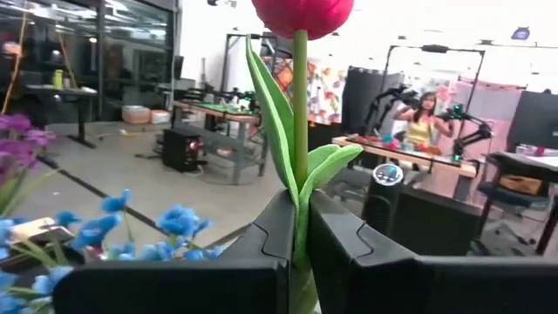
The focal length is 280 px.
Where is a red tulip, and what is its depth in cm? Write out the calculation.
Position in the image: (318, 17)
Opposite edges: (261, 20), (346, 20)
Apparent size = 346 - 261 = 85 px
Physical size ≈ 3.1 cm
Distance = focal length · physical size / apparent size = 280 · 3.1 / 85 = 10.2 cm
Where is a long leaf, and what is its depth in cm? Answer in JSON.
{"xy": [270, 114], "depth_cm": 10.5}
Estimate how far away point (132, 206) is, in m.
2.568
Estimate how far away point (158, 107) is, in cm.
537.9
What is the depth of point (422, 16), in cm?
414.1
